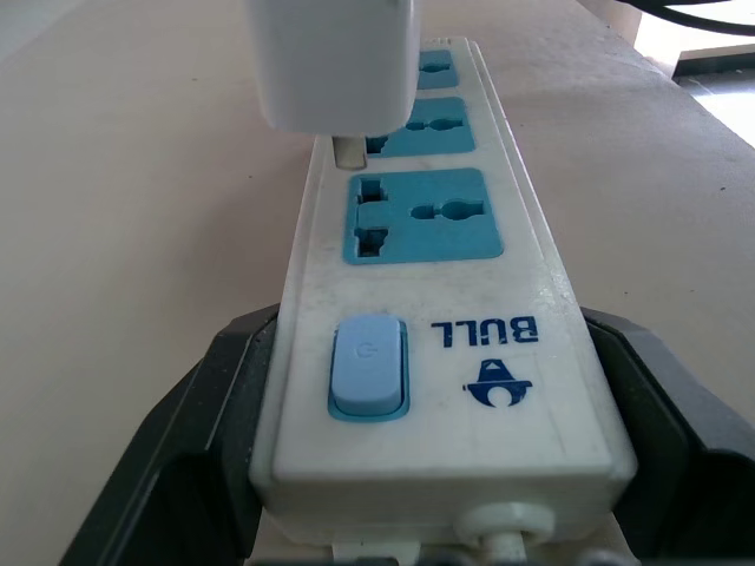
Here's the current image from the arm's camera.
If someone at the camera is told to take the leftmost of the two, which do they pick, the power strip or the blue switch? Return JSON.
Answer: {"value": "the blue switch"}
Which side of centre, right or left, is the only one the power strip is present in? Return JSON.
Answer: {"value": "right"}
